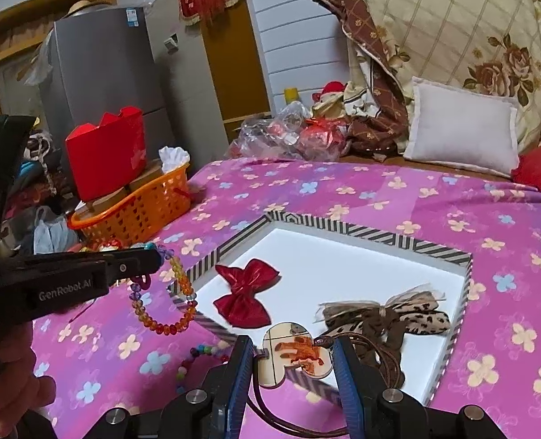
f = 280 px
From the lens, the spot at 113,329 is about 34.4 centimeters away.
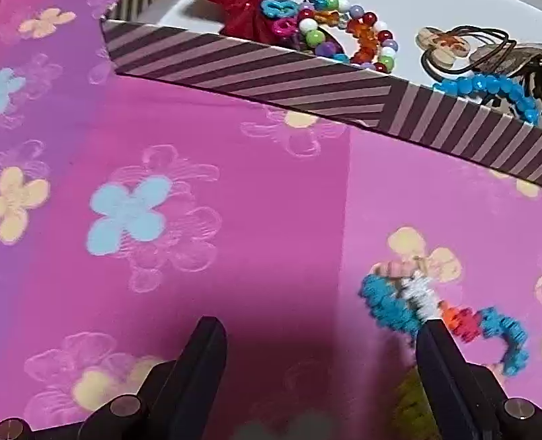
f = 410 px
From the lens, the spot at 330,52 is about 19.4 centimeters away.
